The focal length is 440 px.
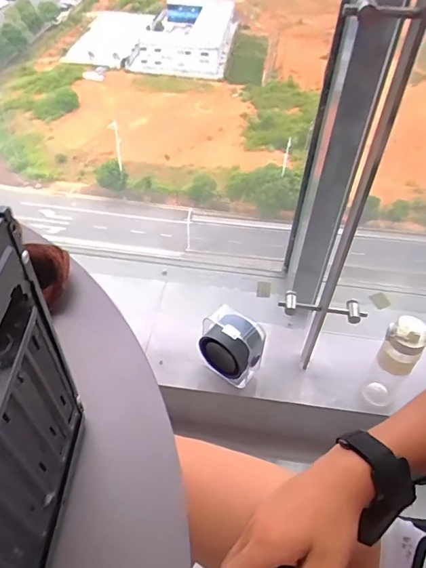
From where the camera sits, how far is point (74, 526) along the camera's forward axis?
11.37 inches

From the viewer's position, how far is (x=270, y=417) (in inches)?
39.63

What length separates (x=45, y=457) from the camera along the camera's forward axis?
25.1cm

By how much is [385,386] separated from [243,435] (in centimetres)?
34.5

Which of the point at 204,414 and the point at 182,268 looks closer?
the point at 204,414

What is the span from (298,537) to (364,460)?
84 mm

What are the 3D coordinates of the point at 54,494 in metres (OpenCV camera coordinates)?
(-0.090, 0.120, 0.253)

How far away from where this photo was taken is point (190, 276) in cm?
124.1

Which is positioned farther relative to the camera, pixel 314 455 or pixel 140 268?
pixel 140 268

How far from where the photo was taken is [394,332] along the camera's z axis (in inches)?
33.27

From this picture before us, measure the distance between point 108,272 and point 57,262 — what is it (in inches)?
32.50

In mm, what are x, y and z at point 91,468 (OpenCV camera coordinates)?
(-83, 126, 304)

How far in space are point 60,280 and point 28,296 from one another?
164 mm

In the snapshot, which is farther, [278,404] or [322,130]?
[322,130]

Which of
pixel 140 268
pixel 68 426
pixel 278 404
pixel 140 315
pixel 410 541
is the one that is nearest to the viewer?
pixel 68 426

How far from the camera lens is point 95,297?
39.4 centimetres

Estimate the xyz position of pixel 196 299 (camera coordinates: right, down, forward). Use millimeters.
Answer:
(-44, 41, 1186)

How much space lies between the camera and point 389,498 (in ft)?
1.250

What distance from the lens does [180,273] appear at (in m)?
1.237

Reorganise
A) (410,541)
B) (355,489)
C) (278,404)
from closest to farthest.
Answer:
1. (355,489)
2. (410,541)
3. (278,404)

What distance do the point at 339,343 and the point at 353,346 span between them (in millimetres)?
32

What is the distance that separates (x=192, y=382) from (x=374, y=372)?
16.38 inches

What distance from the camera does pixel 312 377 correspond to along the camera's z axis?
105.5 cm
